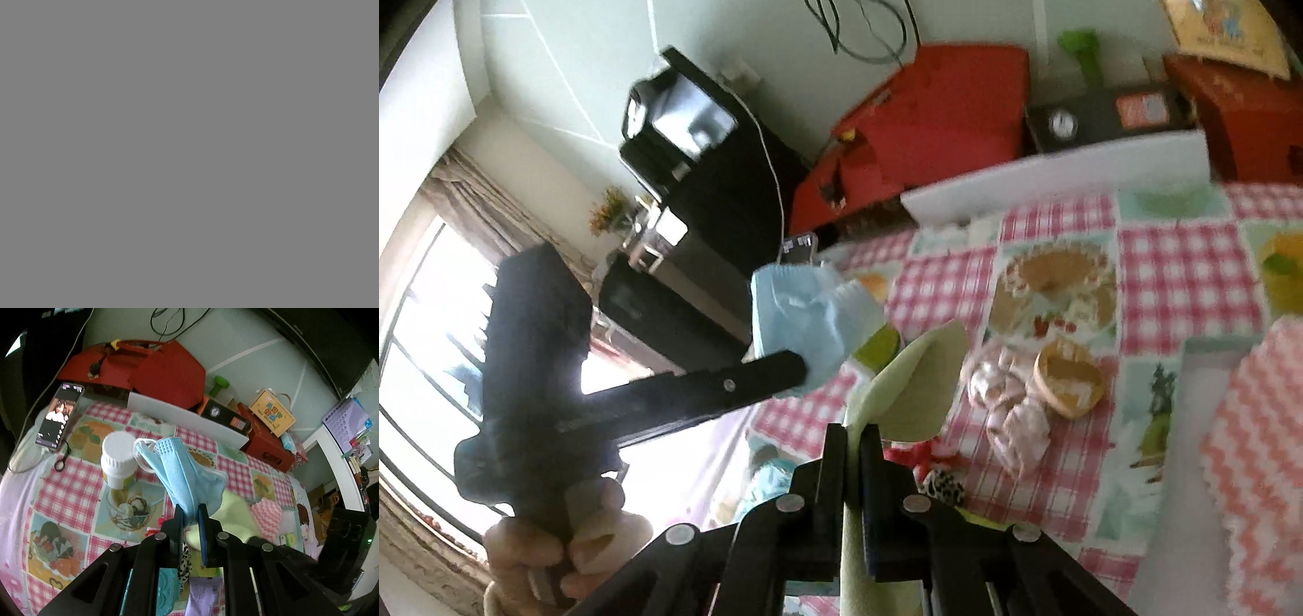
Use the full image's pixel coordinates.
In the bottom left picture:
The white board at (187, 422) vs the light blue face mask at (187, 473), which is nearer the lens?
the light blue face mask

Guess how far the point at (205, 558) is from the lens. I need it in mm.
64 millimeters

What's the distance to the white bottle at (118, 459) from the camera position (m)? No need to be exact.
0.16 meters

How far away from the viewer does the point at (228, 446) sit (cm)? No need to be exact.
43 centimeters

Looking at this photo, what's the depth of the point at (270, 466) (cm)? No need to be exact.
50 centimeters

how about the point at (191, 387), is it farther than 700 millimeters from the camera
no

